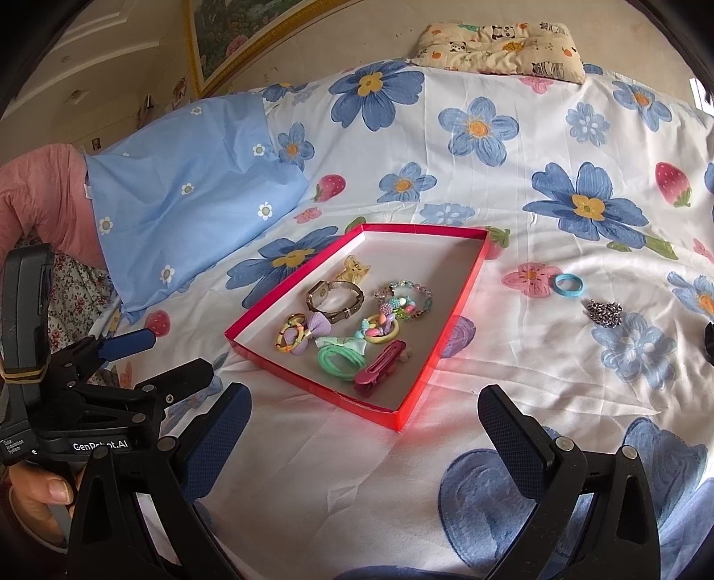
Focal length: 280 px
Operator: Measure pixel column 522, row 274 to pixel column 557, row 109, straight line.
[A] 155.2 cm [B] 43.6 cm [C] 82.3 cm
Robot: B
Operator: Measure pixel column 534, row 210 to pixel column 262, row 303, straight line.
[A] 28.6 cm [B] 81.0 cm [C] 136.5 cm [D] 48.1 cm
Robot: D
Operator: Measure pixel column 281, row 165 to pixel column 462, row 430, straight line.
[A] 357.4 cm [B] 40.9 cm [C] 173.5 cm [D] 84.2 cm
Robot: D
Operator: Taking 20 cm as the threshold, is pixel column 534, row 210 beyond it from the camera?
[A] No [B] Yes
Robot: B
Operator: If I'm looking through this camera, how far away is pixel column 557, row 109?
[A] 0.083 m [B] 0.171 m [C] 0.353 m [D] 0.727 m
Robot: C
